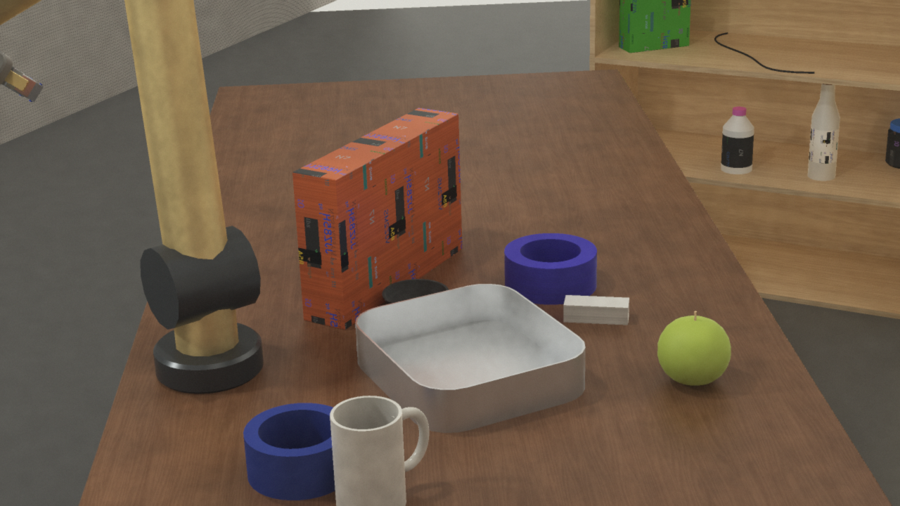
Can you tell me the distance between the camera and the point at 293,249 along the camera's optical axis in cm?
192.6

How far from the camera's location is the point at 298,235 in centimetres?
167.4

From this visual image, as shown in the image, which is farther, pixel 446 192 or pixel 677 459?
pixel 446 192

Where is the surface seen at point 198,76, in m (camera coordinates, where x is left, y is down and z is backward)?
(0.261, -0.183, -1.474)

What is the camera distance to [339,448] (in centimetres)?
129.3

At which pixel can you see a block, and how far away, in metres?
[596, 310], 1.679 metres

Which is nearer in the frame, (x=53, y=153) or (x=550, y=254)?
(x=550, y=254)

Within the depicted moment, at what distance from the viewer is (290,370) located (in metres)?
1.596

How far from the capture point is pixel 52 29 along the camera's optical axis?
455.8 cm

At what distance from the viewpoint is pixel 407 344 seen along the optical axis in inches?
64.63

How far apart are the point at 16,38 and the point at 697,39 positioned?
223.2cm

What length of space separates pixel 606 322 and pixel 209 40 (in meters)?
3.926

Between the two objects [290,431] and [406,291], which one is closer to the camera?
[290,431]

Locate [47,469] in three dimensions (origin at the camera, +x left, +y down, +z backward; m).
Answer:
(0.740, 0.397, -2.611)

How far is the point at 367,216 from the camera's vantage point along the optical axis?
1687 mm

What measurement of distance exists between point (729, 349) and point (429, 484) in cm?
37.1

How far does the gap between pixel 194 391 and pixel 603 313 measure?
1.591 ft

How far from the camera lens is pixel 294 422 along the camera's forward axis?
141.7 centimetres
